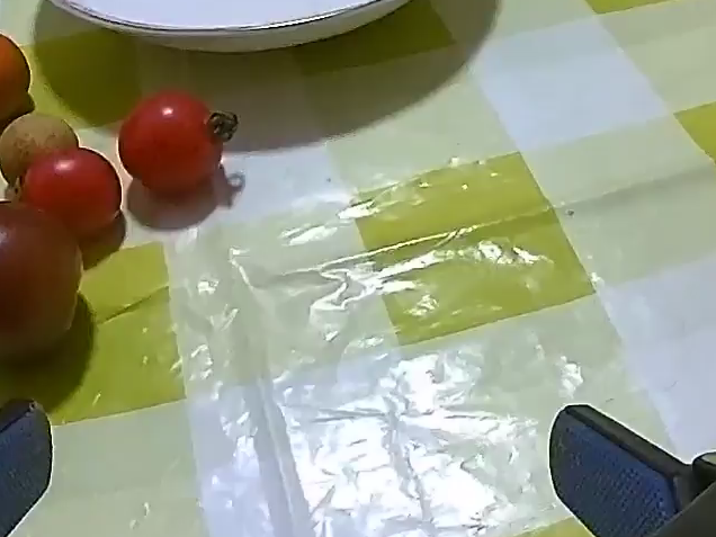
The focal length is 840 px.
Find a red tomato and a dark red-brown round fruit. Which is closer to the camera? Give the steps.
Red tomato: pixel (75, 186), depth ≈ 22.7 cm
Dark red-brown round fruit: pixel (0, 278), depth ≈ 19.1 cm
Comparison: 19.1 < 22.7
Closer to the camera: dark red-brown round fruit
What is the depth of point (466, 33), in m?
0.288
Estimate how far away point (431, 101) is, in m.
0.266
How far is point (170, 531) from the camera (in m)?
0.179
